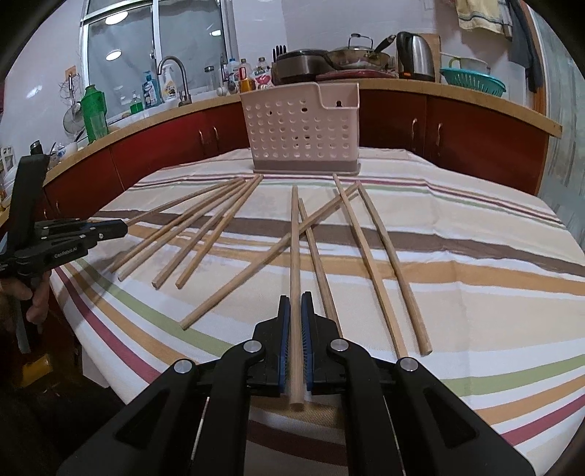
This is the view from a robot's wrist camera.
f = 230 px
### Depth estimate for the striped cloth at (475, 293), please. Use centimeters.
12.7 centimeters

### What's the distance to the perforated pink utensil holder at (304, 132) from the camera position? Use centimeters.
30.1 centimeters

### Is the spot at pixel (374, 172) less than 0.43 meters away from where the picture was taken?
Yes

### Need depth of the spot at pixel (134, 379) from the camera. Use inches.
4.1 inches

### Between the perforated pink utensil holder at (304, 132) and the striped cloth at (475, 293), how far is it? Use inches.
11.6 inches

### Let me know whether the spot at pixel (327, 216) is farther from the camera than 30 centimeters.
No

